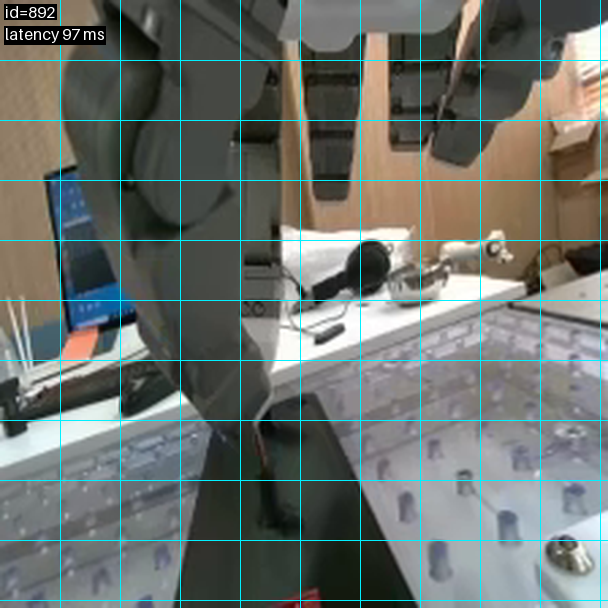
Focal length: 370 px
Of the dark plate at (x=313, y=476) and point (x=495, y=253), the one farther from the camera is point (x=495, y=253).
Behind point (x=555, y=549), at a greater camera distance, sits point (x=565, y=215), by 266.8 cm.
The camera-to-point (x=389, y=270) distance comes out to 90.0 cm.
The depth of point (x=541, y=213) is 278.3 cm.
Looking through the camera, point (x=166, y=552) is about 15.5 cm away.
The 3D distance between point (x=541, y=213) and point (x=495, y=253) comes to 70.4 cm.
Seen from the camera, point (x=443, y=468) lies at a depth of 15.5 cm.
